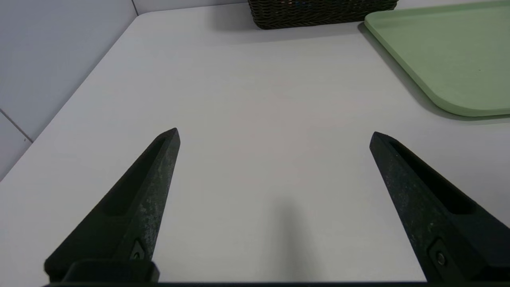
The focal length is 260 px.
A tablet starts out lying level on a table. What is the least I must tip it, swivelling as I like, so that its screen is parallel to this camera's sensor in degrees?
about 45°
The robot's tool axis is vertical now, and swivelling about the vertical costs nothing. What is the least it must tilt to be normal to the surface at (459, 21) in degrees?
about 1°
